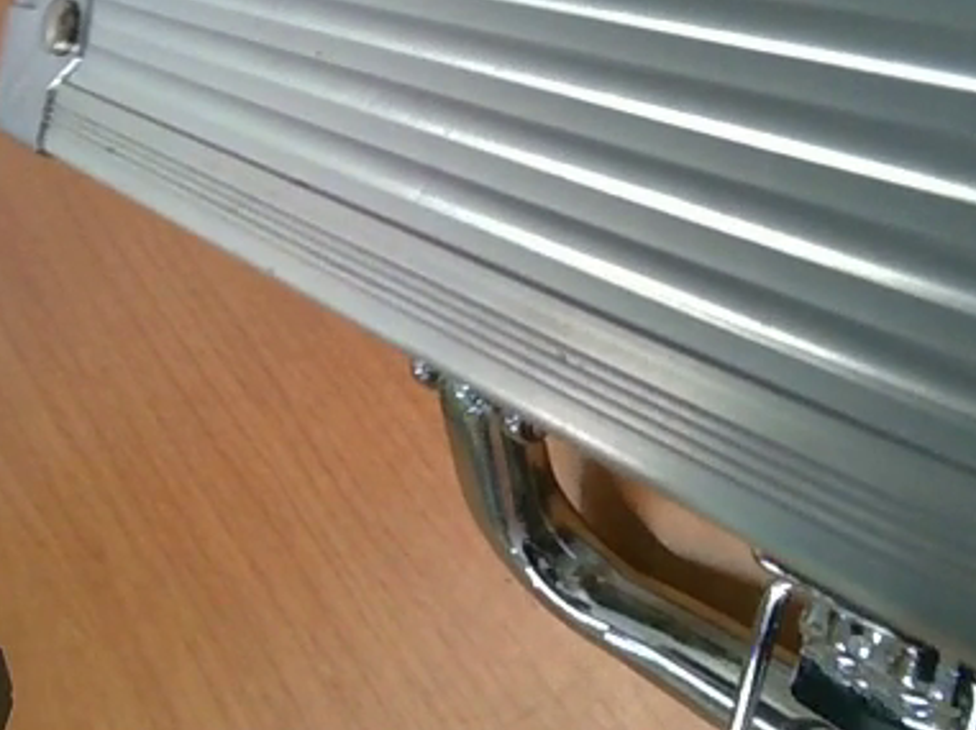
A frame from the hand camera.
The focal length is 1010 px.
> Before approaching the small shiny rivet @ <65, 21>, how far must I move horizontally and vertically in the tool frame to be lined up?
left 4.1 cm / up 5.0 cm
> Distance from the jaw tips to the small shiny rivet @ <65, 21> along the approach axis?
3.3 cm
